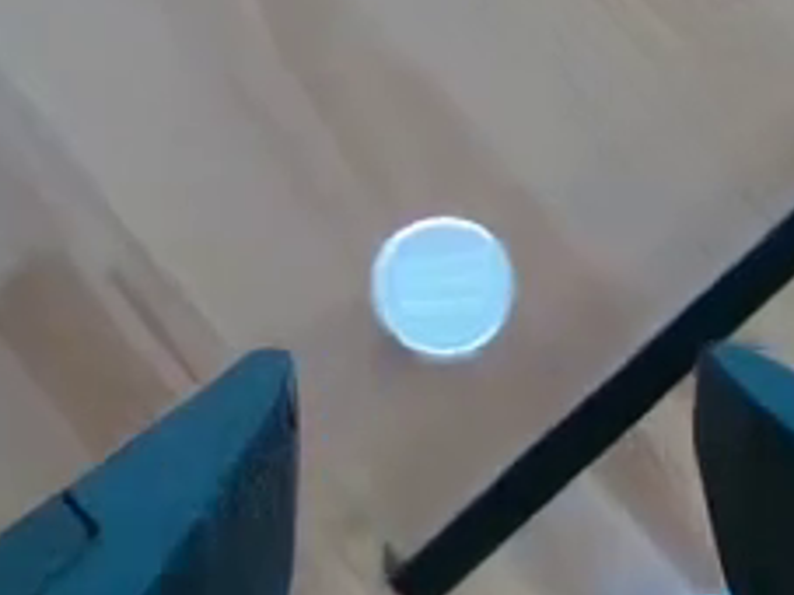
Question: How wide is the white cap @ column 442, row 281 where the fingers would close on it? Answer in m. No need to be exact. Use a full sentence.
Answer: Side to side, the width of the white cap @ column 442, row 281 is about 0.03m.

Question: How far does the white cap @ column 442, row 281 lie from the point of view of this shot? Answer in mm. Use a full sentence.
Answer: The estimated depth of the white cap @ column 442, row 281 from the camera is 215mm.

